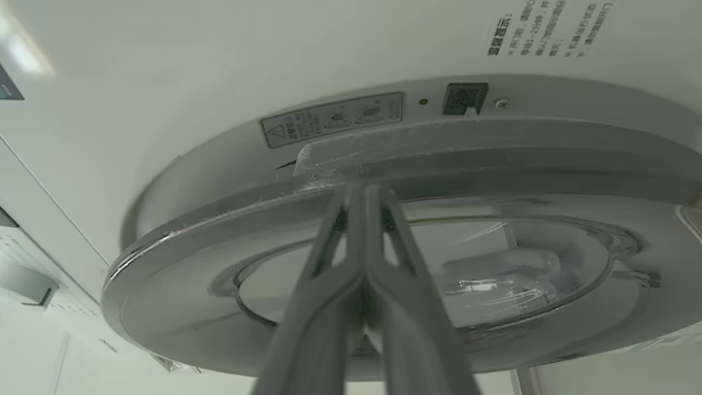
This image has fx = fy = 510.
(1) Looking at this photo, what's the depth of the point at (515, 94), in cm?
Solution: 23.1
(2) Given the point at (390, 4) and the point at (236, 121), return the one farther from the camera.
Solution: point at (236, 121)
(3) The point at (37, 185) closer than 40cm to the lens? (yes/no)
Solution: Yes.
